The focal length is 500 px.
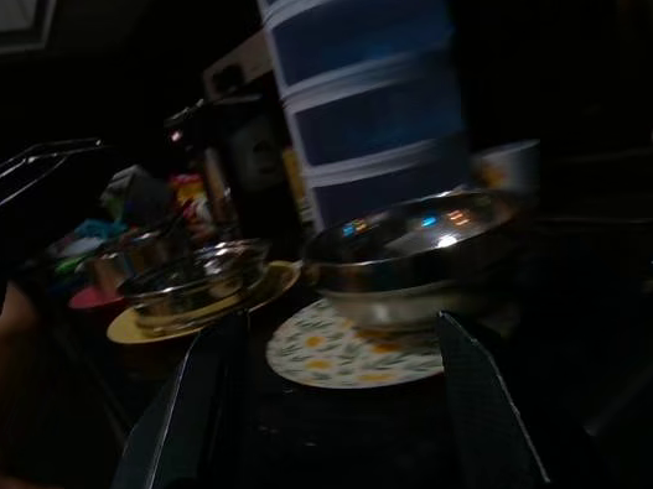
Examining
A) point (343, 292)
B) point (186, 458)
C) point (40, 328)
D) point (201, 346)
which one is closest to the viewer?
point (186, 458)

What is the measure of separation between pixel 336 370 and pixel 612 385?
0.17 metres

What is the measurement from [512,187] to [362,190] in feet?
0.60

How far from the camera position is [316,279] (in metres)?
0.37

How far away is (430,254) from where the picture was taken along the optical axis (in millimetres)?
311

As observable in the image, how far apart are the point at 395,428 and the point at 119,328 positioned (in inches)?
15.16

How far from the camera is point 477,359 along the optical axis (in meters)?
0.09

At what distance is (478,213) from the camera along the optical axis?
39.8 centimetres

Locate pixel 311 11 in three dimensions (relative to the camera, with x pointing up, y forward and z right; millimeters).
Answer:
(281, 601, -19)

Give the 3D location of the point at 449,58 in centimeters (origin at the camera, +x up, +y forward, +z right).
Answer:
(24.4, 66.2, 16.0)

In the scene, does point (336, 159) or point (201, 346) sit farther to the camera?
point (336, 159)

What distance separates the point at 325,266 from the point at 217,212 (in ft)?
2.02

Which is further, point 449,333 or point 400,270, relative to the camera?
point 400,270

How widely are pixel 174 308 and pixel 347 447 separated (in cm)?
27.7

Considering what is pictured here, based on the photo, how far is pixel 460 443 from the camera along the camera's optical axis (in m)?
0.09

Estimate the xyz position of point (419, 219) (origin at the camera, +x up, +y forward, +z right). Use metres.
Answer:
(0.022, 0.435, 0.079)

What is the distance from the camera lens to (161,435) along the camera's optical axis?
69 mm

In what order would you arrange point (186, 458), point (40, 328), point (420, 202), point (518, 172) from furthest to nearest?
point (40, 328)
point (518, 172)
point (420, 202)
point (186, 458)

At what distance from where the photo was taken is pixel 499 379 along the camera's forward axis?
8.2cm

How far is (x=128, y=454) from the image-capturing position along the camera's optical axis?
70 millimetres

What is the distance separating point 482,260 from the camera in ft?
1.05

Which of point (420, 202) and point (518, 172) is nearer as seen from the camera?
point (420, 202)
